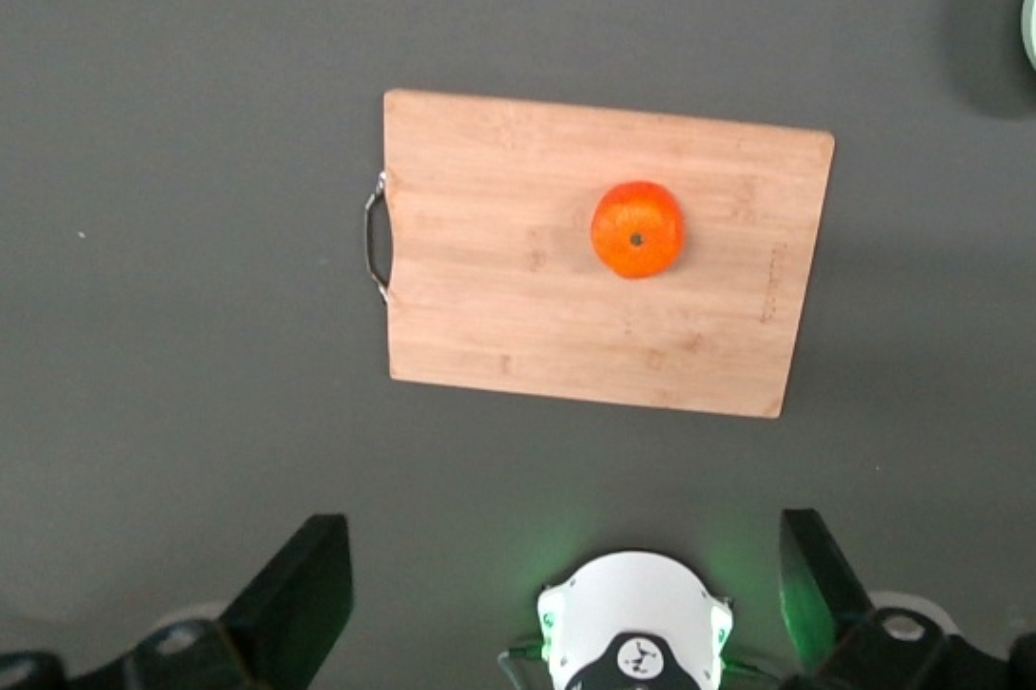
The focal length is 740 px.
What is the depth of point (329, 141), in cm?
56.3
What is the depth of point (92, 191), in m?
0.584
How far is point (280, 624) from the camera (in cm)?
11.9
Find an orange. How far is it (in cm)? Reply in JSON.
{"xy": [635, 223], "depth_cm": 50.2}
